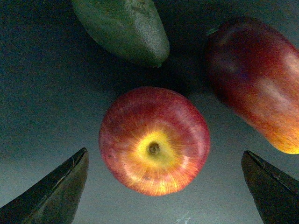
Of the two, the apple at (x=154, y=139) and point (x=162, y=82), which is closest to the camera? The apple at (x=154, y=139).
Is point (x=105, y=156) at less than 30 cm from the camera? Yep.
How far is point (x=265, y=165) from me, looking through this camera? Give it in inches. Roughly 3.3 in.
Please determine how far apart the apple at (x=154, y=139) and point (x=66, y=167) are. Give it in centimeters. Roughly 5.3 cm.
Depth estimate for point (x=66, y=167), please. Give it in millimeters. Roughly 81 mm.
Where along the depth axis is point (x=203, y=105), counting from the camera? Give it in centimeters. Roughly 17.2 cm.
